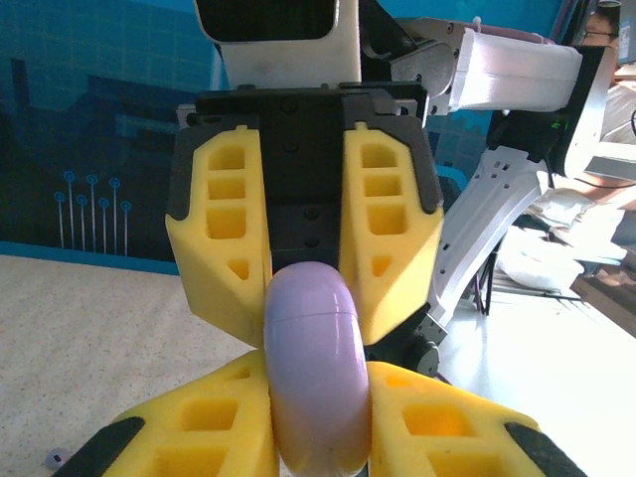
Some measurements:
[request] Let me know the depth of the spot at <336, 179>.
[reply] Roughly 15.7 cm from the viewpoint.
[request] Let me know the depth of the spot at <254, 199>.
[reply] Roughly 10.6 cm from the viewpoint.
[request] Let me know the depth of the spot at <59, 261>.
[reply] Roughly 63.0 cm from the viewpoint.
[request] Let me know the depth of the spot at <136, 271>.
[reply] Roughly 64.5 cm from the viewpoint.
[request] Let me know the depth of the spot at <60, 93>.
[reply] Roughly 59.6 cm from the viewpoint.
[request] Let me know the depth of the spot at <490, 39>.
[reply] Roughly 28.4 cm from the viewpoint.
